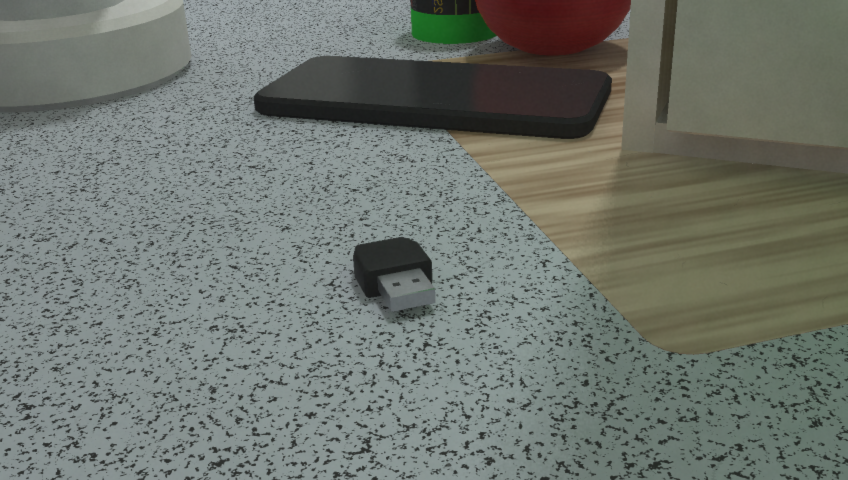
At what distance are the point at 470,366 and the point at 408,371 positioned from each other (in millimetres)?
14

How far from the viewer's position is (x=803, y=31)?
0.278m

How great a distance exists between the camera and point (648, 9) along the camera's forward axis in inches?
11.99

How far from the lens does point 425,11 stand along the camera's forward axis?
1.551ft

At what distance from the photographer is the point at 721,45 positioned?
289 millimetres

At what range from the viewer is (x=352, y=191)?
0.998 feet

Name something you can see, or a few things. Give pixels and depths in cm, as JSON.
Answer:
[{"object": "phone", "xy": [441, 96], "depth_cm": 36.7}]

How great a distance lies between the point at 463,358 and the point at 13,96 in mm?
271

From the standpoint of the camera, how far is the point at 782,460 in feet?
0.582

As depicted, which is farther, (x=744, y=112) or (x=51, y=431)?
(x=744, y=112)

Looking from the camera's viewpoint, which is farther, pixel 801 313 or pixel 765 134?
pixel 765 134

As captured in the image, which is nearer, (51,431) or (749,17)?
(51,431)

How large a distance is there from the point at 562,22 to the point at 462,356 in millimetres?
239

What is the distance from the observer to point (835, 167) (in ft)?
0.994

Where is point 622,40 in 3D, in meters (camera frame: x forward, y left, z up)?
(0.467, -0.103, 0.103)

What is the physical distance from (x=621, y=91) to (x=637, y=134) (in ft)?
0.236

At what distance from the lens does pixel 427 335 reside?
0.222m

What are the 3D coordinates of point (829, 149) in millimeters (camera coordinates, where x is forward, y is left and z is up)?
(301, -135, 30)
